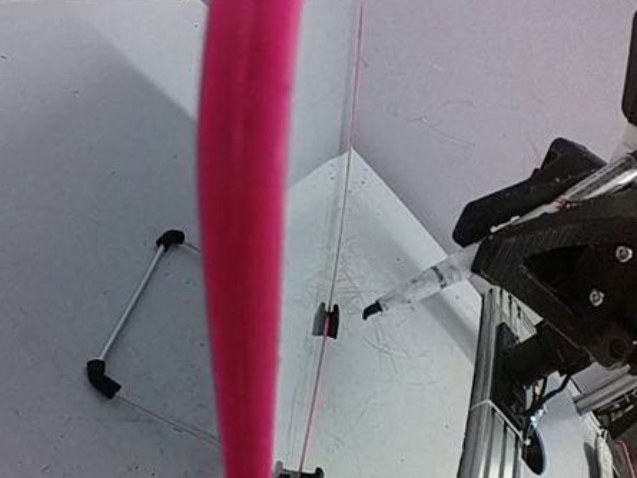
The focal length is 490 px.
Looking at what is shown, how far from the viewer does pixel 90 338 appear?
0.905 ft

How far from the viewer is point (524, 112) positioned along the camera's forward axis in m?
0.701

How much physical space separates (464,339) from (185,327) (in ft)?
1.431

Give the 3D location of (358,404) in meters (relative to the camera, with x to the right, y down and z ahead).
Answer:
(0.038, 0.146, 0.416)

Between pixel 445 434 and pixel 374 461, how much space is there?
13.3 centimetres

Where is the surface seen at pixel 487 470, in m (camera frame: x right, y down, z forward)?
(0.194, 0.251, 0.480)

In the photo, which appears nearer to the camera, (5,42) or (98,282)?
(98,282)

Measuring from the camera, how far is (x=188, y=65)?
0.577m

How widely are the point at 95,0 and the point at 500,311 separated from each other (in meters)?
0.764

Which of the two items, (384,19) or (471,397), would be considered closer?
(471,397)

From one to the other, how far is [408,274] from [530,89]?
349mm

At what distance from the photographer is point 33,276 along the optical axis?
27.0 centimetres

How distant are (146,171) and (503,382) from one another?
1.715 feet

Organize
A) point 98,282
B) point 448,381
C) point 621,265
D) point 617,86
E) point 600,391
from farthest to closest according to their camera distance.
point 600,391
point 617,86
point 448,381
point 98,282
point 621,265

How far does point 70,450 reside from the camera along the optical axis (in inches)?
8.82

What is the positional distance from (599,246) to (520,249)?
47mm

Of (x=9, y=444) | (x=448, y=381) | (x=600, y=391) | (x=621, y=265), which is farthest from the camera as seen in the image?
(x=600, y=391)

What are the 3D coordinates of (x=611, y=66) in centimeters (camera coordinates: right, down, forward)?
(45.2, -26.1, 62.5)

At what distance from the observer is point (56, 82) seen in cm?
39.1

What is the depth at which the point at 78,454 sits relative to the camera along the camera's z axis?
0.226m

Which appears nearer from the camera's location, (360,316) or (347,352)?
(347,352)

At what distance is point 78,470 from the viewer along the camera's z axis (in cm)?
22.0

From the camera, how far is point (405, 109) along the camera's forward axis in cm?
76.0
